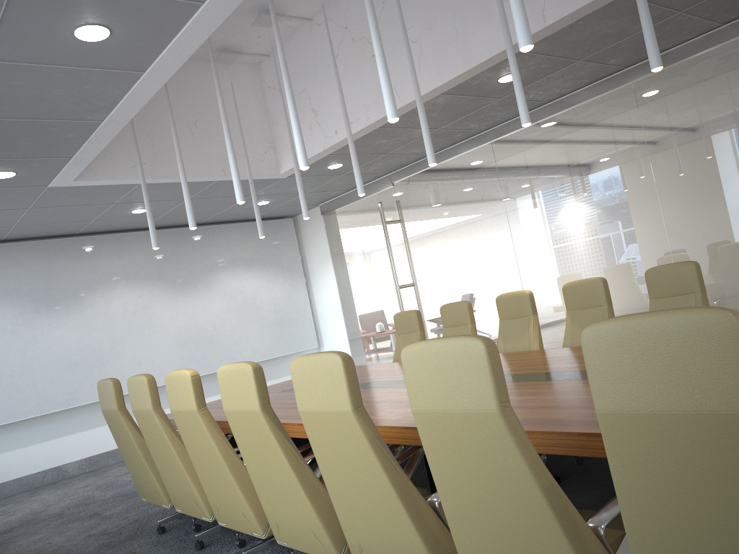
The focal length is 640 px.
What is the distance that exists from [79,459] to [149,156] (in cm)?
481

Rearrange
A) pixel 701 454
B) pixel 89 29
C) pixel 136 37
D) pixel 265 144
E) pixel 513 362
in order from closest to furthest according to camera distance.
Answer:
1. pixel 701 454
2. pixel 89 29
3. pixel 136 37
4. pixel 513 362
5. pixel 265 144

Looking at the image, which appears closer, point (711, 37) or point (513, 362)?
point (513, 362)

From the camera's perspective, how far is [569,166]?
25.0 feet

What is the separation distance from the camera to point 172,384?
4.19m

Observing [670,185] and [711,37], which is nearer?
[711,37]

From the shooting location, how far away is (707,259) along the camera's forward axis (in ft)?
21.5

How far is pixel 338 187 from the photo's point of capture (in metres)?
10.2

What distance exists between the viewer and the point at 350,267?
1111cm

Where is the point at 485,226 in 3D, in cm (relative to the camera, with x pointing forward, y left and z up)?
(872, -158, 68)

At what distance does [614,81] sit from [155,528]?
21.3 ft

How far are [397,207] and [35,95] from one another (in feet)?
20.2

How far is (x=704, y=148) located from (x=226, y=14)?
4.95 metres

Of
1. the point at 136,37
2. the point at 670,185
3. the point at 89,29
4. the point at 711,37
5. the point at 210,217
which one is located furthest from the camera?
the point at 210,217

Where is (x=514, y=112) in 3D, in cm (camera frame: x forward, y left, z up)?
(782, -177, 201)

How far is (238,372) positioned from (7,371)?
6.86 metres

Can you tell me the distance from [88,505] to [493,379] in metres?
6.58

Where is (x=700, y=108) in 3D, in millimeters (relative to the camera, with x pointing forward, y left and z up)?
(6423, -3321, 1691)

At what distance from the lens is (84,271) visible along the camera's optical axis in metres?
9.61

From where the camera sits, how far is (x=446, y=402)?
2.27 metres

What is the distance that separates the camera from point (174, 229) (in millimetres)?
10598

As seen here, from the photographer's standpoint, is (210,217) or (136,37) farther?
(210,217)

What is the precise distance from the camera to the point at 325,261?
11.7 metres
